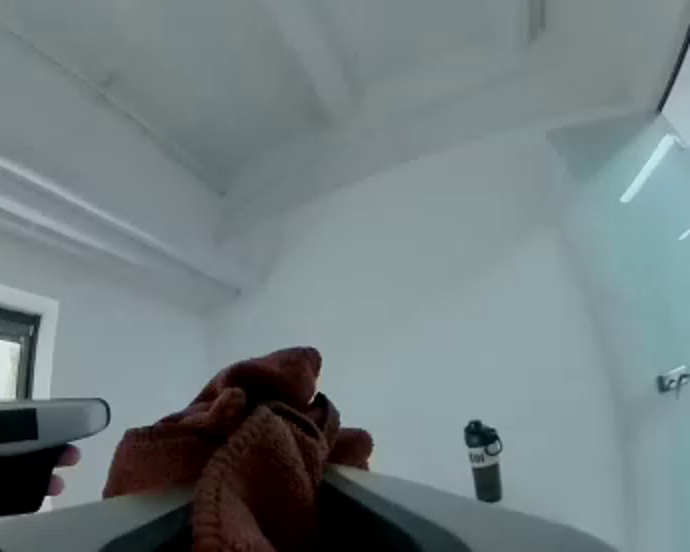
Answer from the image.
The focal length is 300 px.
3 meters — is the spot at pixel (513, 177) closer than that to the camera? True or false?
True
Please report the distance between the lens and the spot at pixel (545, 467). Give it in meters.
1.058 meters
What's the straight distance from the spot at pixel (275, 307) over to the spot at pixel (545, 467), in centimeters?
164.8 centimeters
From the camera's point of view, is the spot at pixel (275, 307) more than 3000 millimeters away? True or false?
False
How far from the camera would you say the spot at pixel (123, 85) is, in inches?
62.9 inches
